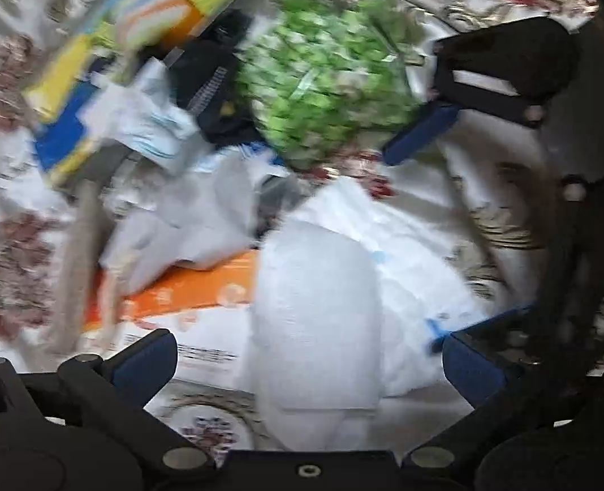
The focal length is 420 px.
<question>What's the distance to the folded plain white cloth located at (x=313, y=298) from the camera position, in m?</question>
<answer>Approximately 0.178 m.</answer>
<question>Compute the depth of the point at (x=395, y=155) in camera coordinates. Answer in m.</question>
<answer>Approximately 0.226 m.</answer>
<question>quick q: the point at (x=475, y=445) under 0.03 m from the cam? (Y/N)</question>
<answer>N.</answer>
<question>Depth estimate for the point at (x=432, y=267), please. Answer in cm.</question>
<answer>Approximately 22.4 cm.</answer>
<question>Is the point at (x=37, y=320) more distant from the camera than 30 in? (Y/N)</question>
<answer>N.</answer>
